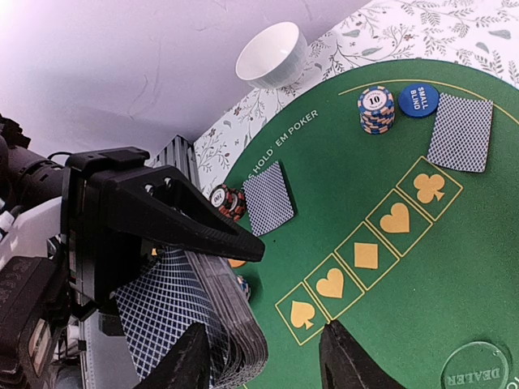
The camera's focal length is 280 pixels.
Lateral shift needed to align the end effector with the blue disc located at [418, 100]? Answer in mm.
174 mm to the right
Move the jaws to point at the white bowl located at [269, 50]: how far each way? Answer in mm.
15 mm to the right / 122 mm up
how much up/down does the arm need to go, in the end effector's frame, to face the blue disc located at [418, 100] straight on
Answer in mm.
69 mm up
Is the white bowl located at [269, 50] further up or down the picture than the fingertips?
up
